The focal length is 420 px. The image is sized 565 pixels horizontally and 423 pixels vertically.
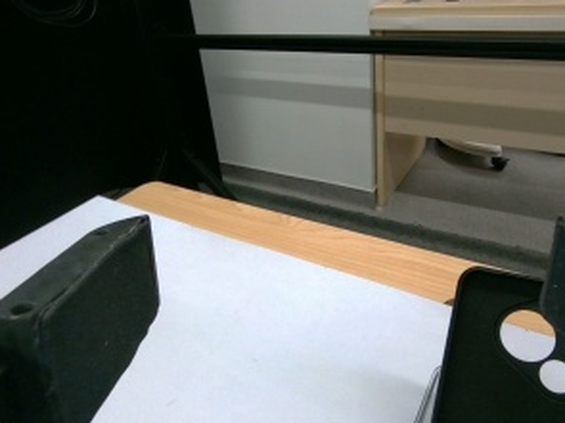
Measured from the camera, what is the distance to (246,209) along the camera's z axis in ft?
2.025

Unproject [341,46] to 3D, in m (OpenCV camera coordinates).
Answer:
(0.155, -0.426, 1.060)

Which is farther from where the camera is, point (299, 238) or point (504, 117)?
point (504, 117)

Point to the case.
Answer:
(508, 358)

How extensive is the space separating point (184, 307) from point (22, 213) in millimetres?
1169

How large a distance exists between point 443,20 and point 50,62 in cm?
118.9

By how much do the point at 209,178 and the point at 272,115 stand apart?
1.197 feet

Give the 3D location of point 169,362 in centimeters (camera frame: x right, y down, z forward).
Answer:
(-9.8, 13.3, 37.5)

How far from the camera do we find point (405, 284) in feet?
1.443

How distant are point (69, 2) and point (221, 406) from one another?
4.636 feet

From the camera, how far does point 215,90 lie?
1819mm

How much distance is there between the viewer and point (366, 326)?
37.8 centimetres

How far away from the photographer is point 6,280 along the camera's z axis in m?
0.512

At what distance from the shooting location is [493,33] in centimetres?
109.5

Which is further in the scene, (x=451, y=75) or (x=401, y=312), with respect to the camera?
(x=451, y=75)

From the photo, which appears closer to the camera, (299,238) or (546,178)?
(299,238)

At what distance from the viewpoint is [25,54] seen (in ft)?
4.131

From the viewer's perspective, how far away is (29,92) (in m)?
1.288
